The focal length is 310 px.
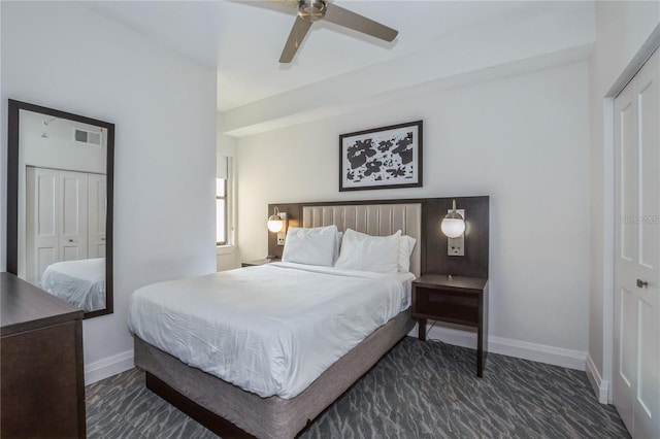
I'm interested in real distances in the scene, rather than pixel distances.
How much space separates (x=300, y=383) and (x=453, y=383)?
58.6 inches

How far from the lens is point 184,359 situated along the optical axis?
1.93m

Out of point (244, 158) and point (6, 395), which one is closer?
point (6, 395)

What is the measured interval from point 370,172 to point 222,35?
2.08 meters

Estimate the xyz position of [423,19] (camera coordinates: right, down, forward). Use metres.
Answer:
(0.79, -1.70, 2.66)

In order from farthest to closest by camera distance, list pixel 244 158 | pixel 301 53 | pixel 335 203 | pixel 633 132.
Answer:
pixel 244 158, pixel 335 203, pixel 301 53, pixel 633 132

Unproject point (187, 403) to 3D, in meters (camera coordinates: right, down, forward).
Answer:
(-0.94, 1.21, 2.06)

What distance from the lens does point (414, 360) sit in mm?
2898

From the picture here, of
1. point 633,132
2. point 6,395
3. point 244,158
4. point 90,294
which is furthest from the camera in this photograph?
point 244,158

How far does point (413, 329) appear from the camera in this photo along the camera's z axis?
3.44 meters

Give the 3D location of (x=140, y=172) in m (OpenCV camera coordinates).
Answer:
(-1.75, -0.43, 2.90)

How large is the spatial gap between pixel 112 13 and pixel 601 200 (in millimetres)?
4123

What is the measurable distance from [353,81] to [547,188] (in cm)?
223

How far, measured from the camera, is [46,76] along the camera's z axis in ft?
7.68

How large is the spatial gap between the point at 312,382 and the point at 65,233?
86.6 inches

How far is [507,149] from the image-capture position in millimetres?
3008

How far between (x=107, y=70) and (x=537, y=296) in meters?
4.28

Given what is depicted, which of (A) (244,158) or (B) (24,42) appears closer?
(B) (24,42)

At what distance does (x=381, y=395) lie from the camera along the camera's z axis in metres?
2.31

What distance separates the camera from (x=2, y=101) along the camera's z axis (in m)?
2.14

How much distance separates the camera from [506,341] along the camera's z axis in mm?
2994

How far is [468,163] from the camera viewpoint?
3.20 meters

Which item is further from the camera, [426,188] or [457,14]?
[426,188]
